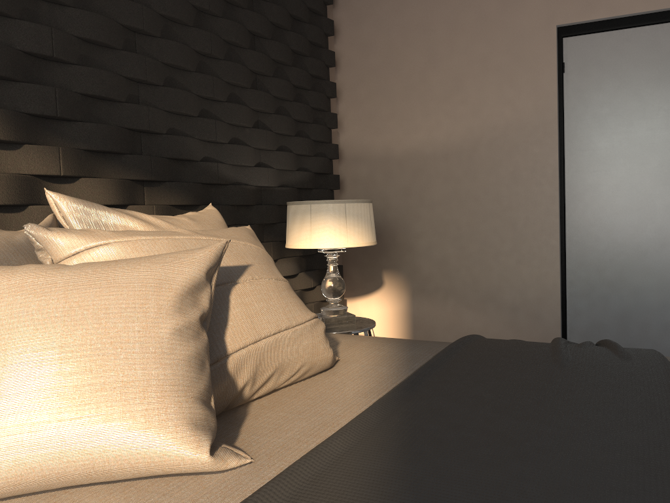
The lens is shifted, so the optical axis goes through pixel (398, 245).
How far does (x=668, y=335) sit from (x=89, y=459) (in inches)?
123

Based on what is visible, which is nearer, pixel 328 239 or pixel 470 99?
pixel 328 239

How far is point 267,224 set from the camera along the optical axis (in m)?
3.13

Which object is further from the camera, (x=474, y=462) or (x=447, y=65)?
(x=447, y=65)

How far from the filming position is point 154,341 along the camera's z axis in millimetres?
962

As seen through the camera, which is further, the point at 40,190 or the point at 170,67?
the point at 170,67

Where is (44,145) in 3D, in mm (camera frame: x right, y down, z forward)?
(-1179, -333, 1917)

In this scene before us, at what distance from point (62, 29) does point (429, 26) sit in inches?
88.0

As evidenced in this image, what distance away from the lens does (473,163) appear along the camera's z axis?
3.60 meters

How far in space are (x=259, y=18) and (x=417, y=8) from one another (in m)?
1.13

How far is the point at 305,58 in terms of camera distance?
3.47m

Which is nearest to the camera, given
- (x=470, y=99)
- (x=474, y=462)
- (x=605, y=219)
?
(x=474, y=462)

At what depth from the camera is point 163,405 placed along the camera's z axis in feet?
3.01

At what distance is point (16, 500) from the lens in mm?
881

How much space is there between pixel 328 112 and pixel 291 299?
2.48 metres

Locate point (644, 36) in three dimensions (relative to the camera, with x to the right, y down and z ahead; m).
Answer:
(1.37, -1.17, 3.21)

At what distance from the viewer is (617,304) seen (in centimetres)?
336

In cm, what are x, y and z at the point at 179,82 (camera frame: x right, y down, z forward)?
(-96, -71, 253)

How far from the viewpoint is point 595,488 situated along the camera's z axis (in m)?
0.84

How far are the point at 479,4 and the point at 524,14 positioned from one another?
0.29 meters

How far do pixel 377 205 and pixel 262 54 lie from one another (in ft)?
4.16

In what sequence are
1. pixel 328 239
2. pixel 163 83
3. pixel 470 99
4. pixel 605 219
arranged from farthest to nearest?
pixel 470 99, pixel 605 219, pixel 328 239, pixel 163 83

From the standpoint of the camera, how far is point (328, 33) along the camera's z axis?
3701 millimetres
